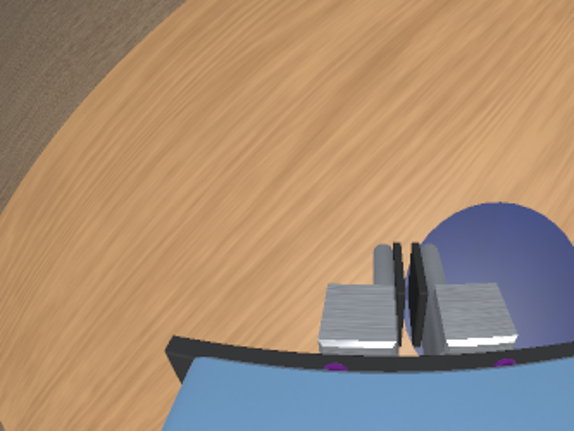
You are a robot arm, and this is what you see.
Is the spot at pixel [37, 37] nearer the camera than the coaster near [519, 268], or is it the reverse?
The coaster near [519, 268]

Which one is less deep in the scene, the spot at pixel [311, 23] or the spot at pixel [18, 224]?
The spot at pixel [311, 23]

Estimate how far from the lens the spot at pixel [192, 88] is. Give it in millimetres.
242 mm

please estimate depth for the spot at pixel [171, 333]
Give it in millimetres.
205 mm

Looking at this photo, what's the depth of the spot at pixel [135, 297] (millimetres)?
217 mm

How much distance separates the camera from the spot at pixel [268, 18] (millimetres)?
242 mm

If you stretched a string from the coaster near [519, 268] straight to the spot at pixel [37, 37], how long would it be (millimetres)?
2892 mm

